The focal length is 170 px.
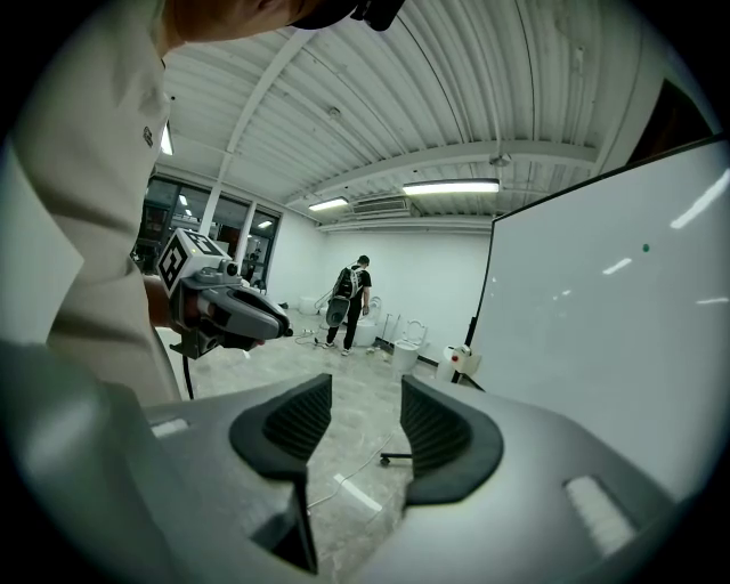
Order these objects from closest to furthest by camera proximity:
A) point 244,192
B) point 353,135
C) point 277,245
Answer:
point 353,135
point 244,192
point 277,245

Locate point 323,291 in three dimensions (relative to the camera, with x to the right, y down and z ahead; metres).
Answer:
(-1.257, 0.014, 5.025)

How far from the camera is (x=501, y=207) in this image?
84.96 inches

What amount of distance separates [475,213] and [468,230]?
423 millimetres

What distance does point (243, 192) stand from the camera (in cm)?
331.7

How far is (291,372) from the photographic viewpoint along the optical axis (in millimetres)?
1809

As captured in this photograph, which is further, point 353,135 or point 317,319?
point 317,319

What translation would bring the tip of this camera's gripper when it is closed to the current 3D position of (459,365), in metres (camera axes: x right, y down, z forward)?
(0.469, 0.316, 0.640)

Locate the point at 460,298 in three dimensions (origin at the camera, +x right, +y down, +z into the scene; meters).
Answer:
(1.671, 0.129, 2.800)

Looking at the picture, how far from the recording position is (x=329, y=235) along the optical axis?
17.100ft

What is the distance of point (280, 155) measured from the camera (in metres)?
2.198

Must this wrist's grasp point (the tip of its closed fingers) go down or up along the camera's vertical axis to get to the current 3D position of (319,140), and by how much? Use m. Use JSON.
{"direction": "up", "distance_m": 2.059}

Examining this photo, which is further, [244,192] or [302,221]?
[302,221]

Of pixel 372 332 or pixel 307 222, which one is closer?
pixel 372 332

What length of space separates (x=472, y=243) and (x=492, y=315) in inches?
101.81

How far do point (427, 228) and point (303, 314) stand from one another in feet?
12.156

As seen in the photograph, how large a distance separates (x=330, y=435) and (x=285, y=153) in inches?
141.81

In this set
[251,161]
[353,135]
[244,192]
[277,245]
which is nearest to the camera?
[353,135]

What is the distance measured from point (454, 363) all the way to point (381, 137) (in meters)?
2.373

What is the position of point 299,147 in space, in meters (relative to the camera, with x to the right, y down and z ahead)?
(-0.966, -2.098, 1.985)

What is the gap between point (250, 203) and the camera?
11.741 feet

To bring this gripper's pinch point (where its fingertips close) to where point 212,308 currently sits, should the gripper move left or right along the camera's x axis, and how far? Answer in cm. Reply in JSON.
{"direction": "left", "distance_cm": 15.4}

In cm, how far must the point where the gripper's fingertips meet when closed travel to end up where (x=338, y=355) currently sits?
270.6

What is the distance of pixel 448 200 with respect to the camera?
2.577 metres

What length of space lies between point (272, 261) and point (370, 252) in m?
2.651

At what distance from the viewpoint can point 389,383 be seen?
2.094 metres

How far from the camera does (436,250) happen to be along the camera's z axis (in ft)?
10.336
